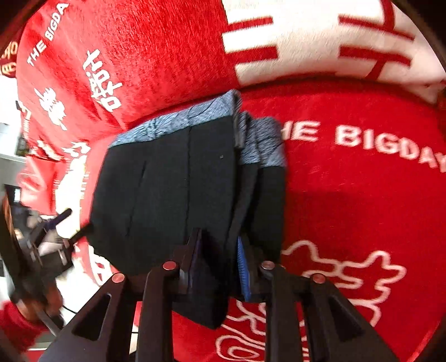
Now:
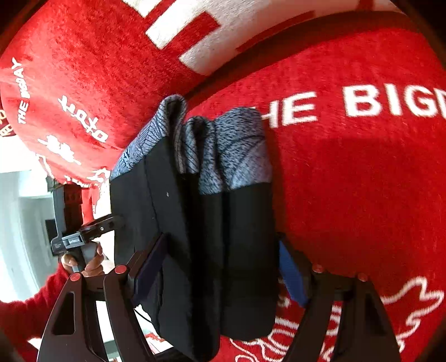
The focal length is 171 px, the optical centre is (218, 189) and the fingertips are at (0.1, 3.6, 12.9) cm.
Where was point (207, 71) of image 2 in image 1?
[245, 83]
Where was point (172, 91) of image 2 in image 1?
[212, 87]
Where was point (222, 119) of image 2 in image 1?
[262, 120]
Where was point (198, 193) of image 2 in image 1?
[238, 163]
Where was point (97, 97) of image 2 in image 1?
[136, 64]
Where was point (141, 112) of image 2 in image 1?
[172, 94]
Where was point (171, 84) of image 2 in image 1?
[215, 82]
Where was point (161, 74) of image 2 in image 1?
[213, 70]
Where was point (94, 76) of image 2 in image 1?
[148, 45]
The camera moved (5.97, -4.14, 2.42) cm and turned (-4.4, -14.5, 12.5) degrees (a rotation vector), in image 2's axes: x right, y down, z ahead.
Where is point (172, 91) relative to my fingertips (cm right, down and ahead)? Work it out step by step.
Match in image 1: (212, 87)
Lens distortion: noticeable, but triangulation still works here
Without the rotation = (212, 87) rotated by (4.4, 14.5, -12.5) degrees = (231, 67)
Parallax in x = 231 - 172 = 59 px
Pixels from centre = 231 - 218 = 13 px
Depth = (focal length * move right - pixels from centre * move ahead) / parallax = (171 * 5.97 - 13 * 2.42) / 59 = (1020.87 - 31.46) / 59 = 989.41 / 59 = 16.8 cm
Right of the camera ~ -5.3 cm
Down from the camera ~ -11.3 cm
Offset = (right, down, depth) - fingertips = (-5.3, -11.3, 16.8) - (0.1, 3.6, 12.9) = (-5.4, -14.9, 3.9) cm
If I closed now, would that point be between the fingertips? no
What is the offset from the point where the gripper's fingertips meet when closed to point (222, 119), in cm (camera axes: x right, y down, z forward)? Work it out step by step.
Match in image 1: (262, 120)
Lens distortion: small
Without the rotation = (262, 120) rotated by (4.4, 14.5, -12.5) degrees = (294, 83)
Parallax in x = 294 - 222 = 72 px
Pixels from centre = 294 - 218 = 76 px
Depth = (focal length * move right - pixels from centre * move ahead) / parallax = (171 * 5.97 - 76 * 2.42) / 72 = (1020.87 - 183.92) / 72 = 836.95 / 72 = 11.6 cm
Right of the camera ~ 0.2 cm
Down from the camera ~ -5.0 cm
Offset = (right, down, depth) - fingertips = (0.2, -5.0, 11.6) - (0.1, 3.6, 12.9) = (0.1, -8.6, -1.3) cm
If I closed now, would that point be between the fingertips? no
